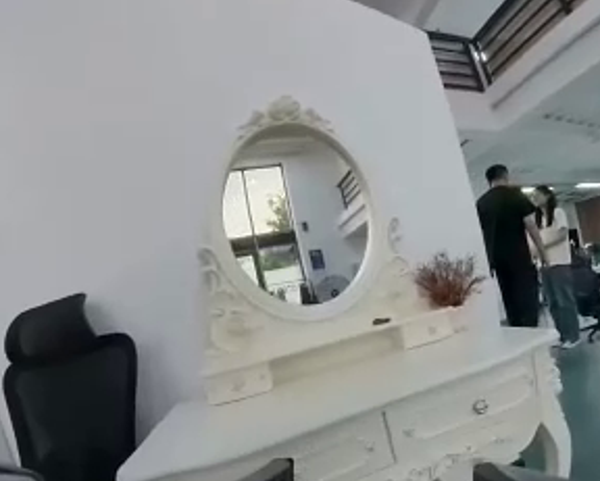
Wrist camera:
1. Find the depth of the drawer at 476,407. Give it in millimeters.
512 mm.
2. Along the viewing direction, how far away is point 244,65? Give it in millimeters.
1103 mm.
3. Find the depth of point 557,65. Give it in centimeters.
207.3 cm.
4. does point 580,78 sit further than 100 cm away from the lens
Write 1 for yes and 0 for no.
1
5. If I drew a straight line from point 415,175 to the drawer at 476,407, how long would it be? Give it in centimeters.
81.7 cm.
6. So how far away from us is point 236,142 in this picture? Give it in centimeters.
100.0 cm.
